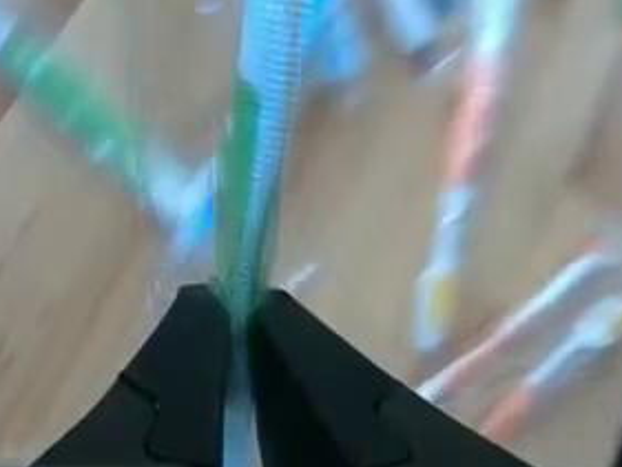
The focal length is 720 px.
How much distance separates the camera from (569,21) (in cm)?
35.3

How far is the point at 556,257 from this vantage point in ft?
1.130

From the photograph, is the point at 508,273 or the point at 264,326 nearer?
the point at 264,326

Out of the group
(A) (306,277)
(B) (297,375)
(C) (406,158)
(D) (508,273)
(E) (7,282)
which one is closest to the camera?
(B) (297,375)

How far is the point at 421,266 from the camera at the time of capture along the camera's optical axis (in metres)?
0.294

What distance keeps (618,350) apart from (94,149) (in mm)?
275

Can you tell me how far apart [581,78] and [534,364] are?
0.133m

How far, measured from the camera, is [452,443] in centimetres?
6.7

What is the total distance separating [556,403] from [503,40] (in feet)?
0.523

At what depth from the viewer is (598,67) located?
0.366 m

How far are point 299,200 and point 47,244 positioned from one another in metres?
0.093

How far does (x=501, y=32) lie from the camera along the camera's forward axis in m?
0.322

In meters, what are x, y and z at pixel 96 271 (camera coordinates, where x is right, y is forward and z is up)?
(-0.065, 0.212, -0.012)

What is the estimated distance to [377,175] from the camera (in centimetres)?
28.0

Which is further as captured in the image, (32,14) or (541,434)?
(541,434)

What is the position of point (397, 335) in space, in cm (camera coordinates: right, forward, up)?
(3.1, 28.5, -3.8)

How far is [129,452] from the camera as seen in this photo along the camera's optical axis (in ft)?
0.195

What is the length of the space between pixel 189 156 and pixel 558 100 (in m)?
0.192

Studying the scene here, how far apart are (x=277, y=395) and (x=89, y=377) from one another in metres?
0.149

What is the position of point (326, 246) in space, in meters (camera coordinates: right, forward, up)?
(0.004, 0.266, -0.005)

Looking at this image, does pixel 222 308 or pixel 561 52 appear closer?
pixel 222 308

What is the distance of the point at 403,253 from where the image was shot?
0.288m

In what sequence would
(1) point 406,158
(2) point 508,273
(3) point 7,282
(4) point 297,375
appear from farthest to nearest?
1. (2) point 508,273
2. (1) point 406,158
3. (3) point 7,282
4. (4) point 297,375
